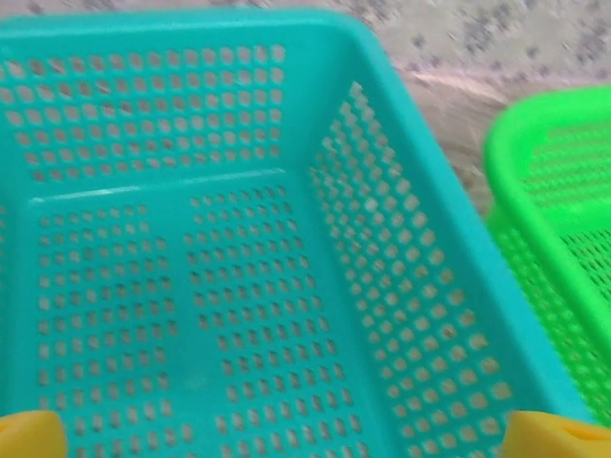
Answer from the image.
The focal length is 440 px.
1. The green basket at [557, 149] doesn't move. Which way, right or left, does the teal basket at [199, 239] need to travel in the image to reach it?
Right
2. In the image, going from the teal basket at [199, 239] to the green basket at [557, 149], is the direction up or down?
Up
